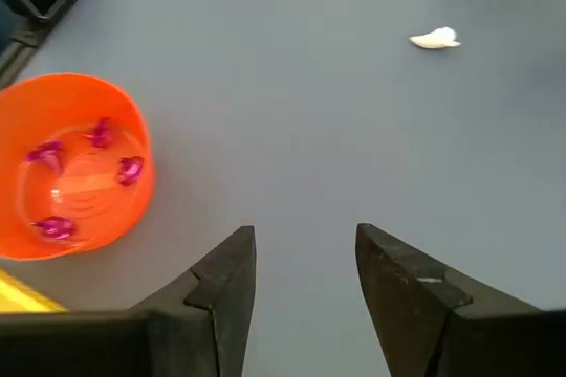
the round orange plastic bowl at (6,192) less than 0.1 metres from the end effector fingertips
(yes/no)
No.
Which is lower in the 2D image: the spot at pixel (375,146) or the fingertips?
The fingertips.
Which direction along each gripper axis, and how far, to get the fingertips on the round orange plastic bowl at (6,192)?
0.187 metres to the left, 0.026 metres down and 0.113 metres forward.
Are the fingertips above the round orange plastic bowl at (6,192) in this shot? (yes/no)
No.
